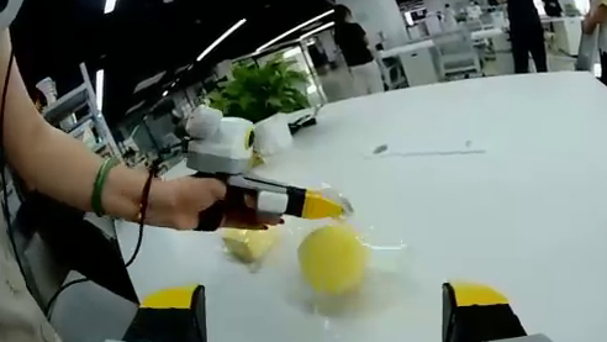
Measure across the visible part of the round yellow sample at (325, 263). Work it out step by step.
Real size ≈ 8.1 cm
Edges: (303, 275), (363, 245)
Size in pixels = √((363 - 303)² + (275 - 245)²) = 67 px
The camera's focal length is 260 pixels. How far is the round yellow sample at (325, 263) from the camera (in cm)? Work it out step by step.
Depth = focal length · real size / size in pixels = 260 · 8.1 / 67 = 31.4 cm
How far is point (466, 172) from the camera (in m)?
0.404
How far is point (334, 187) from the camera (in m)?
0.544
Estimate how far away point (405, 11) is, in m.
5.114
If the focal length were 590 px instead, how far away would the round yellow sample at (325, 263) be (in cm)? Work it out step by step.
Depth = focal length · real size / size in pixels = 590 · 8.1 / 67 = 71.3 cm
